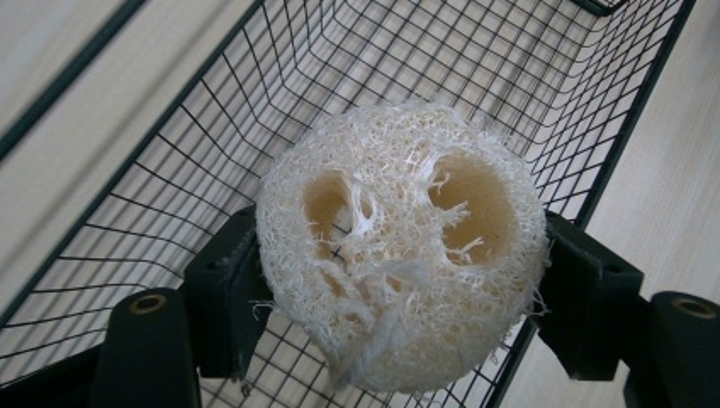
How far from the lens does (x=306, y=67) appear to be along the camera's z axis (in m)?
0.218

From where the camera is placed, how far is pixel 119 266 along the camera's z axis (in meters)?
0.190

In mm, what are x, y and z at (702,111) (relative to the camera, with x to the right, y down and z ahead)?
(224, -61, 240)

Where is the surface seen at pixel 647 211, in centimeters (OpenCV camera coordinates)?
(17.6, 0.4, 22.4)

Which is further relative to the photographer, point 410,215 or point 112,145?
point 112,145

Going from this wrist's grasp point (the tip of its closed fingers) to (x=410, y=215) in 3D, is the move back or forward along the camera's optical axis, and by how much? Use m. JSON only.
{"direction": "back", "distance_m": 0.049}

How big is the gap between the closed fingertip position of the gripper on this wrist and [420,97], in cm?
13.3

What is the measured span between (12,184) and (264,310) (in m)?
0.199

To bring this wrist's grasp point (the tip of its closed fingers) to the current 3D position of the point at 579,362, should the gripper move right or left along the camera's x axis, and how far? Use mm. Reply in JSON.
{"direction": "right", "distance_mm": 33}

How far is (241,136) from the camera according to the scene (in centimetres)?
20.3

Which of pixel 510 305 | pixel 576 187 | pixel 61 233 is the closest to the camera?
pixel 510 305

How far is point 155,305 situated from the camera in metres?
0.066

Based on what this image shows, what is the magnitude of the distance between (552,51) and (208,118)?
0.716 ft

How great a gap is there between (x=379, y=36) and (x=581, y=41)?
0.440 feet

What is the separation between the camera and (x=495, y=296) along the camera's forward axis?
0.062 m

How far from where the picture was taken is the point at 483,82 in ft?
0.749

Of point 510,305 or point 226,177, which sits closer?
point 510,305

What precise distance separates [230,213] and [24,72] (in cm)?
13.9

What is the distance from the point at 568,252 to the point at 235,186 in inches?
6.71

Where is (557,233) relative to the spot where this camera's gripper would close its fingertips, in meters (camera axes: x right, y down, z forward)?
(0.034, -0.001, -0.033)

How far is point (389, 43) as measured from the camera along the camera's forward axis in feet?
0.741

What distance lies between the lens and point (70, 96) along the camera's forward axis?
8.05 inches

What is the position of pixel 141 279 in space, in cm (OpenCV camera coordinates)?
(-11.3, 3.9, 19.0)

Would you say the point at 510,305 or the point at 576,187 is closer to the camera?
the point at 510,305

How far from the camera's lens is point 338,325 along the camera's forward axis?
2.31 inches

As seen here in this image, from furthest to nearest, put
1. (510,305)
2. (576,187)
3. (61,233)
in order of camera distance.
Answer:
1. (576,187)
2. (61,233)
3. (510,305)

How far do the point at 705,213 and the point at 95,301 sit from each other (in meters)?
0.354
